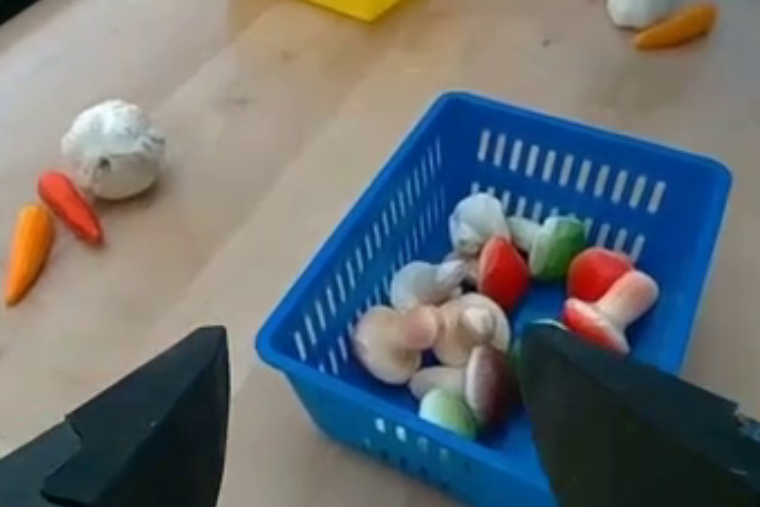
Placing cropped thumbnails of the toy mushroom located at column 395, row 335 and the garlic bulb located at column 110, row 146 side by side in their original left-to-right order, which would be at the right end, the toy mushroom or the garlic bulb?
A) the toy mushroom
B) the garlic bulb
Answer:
A
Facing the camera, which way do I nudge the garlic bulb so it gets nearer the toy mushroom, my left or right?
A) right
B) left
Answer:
B
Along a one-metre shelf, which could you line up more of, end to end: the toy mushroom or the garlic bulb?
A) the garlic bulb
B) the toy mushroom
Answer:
B
